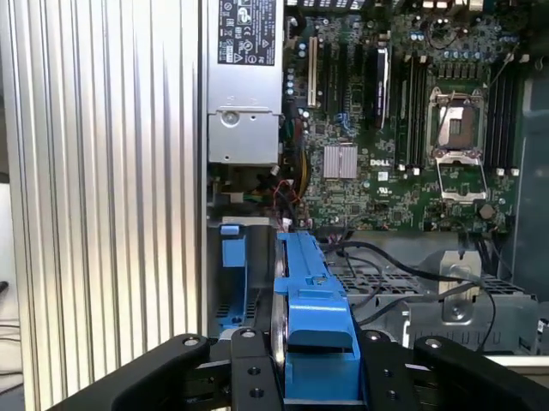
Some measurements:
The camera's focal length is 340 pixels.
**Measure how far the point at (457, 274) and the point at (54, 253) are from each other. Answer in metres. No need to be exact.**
0.54 m

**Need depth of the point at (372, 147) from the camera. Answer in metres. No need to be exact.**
0.45 m

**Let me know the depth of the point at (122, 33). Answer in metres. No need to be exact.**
0.45 m

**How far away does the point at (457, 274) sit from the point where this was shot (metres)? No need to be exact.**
0.39 m

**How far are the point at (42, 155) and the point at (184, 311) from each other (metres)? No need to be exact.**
0.30 m

